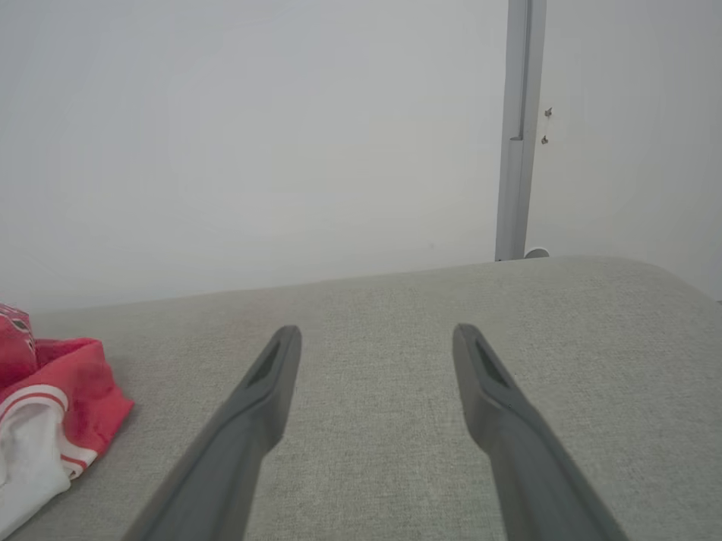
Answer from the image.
Estimate the camera's range to the surface at (641, 202). (Unit: inches)
approx. 23.2 inches
does the camera sit more than 30 inches from the upright post at pixel (516, 127)
nope
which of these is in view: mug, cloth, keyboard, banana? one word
cloth
What's the camera's distance to the pale wall at pixel (186, 135) in inches?
approx. 20.1 inches
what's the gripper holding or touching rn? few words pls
nothing, jaws are empty
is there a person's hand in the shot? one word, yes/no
no
What's the depth of the surface at (662, 201) in this frame in inches?
approx. 23.2 inches
